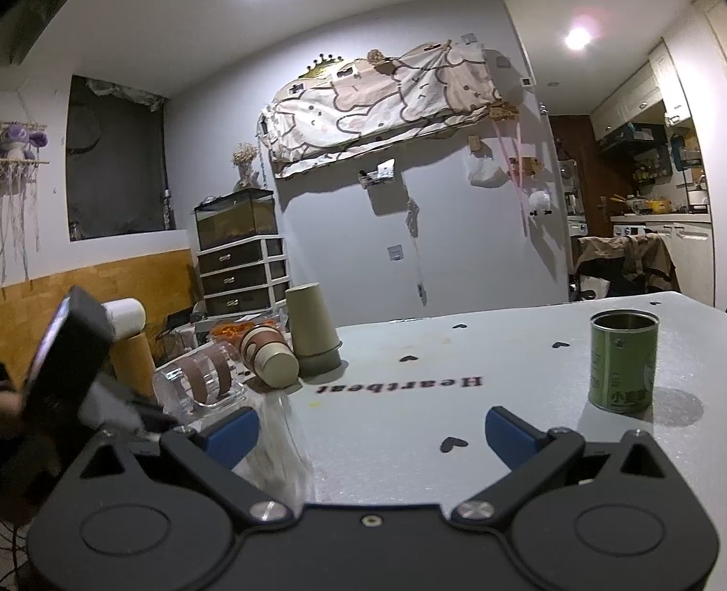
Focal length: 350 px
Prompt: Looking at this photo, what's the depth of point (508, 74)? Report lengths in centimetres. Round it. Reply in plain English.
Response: About 107 centimeters from the camera.

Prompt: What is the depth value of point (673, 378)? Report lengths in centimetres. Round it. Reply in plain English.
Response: The camera is 27 centimeters from point (673, 378).

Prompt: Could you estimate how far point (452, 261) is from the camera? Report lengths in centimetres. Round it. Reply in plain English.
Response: 128 centimeters, roughly.

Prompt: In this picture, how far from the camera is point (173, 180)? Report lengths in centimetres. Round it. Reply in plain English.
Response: It's roughly 158 centimeters from the lens.

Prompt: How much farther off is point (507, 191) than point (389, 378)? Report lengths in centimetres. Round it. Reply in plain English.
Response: 71 centimeters farther.

